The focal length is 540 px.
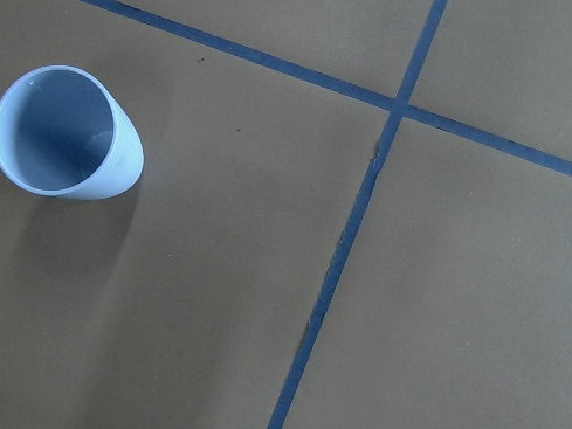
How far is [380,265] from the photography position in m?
0.412

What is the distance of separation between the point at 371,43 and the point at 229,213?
0.566 feet

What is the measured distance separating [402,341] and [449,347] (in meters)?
0.034

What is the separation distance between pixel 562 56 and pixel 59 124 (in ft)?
1.246

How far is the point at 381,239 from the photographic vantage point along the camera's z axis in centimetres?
41.4

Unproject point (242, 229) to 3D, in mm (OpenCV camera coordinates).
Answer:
(-33, 12, 415)

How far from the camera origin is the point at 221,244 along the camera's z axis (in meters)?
0.414

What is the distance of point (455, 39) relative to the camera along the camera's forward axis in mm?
428

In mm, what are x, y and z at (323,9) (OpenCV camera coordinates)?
(29, -162, 430)

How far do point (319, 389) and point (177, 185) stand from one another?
0.620ft

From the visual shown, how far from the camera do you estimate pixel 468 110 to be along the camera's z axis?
422 mm

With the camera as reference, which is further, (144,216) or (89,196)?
(144,216)

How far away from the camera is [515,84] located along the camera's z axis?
42.4cm

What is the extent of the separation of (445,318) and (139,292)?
0.756ft

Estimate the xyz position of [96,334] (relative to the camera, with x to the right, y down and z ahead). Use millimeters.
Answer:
(-146, 93, 408)

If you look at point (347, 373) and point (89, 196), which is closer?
point (89, 196)

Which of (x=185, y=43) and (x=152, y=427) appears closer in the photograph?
(x=152, y=427)

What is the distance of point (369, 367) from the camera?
405 millimetres

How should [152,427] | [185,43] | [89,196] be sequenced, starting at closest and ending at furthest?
[89,196] → [152,427] → [185,43]

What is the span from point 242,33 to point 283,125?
0.269 ft

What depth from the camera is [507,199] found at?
0.416m

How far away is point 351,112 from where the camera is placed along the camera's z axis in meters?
0.422

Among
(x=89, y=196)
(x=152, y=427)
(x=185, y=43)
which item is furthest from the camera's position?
(x=185, y=43)
